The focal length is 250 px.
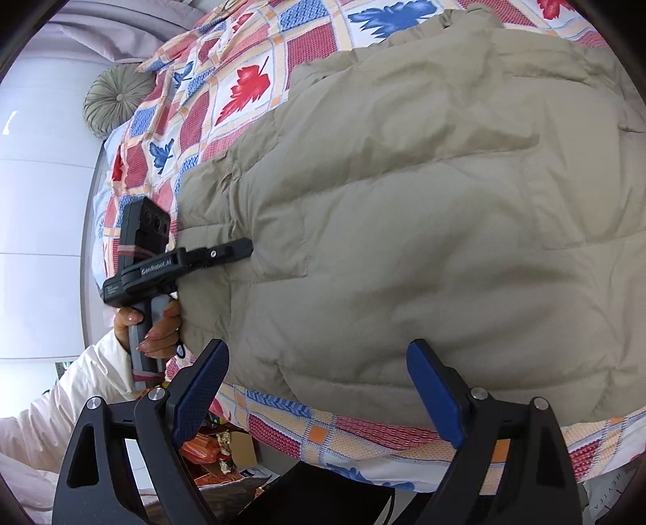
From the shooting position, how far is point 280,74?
31.2 cm

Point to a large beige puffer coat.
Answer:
[404,210]

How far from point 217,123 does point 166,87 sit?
1.361 feet

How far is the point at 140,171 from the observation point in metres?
0.534

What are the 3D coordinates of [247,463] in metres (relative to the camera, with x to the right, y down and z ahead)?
(-0.371, 1.018, 1.036)

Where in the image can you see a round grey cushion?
(115, 99)

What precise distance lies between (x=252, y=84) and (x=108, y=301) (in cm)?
42.7

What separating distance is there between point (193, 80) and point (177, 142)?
0.200 m

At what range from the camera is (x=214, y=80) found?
1.300 ft

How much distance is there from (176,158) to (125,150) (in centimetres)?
30.6

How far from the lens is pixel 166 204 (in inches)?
19.05

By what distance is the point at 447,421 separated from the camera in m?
0.069

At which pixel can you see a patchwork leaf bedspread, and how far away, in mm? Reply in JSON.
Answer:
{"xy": [242, 93], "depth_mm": 363}

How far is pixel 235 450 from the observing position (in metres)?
0.990

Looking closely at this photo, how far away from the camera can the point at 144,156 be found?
1.711 ft

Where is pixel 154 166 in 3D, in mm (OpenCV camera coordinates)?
(-446, -303, 531)

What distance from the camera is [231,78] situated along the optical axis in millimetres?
377
